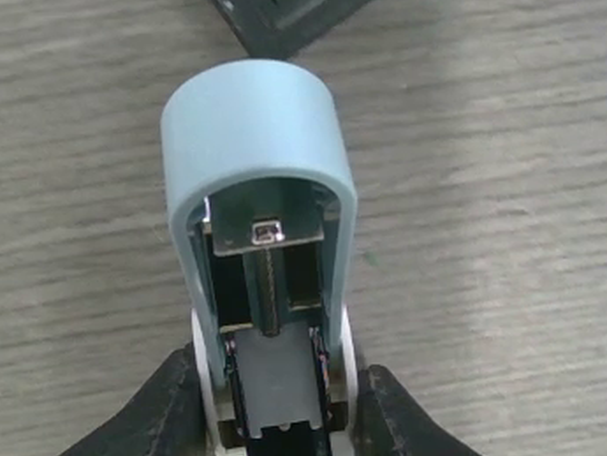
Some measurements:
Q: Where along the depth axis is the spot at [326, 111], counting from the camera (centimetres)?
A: 9.1 cm
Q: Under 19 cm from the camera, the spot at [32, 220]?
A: yes
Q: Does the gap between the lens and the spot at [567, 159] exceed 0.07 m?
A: yes
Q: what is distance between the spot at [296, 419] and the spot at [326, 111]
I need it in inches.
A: 2.5 in
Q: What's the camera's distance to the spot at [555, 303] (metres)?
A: 0.154 m
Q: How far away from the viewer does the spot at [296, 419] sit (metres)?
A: 0.132 m
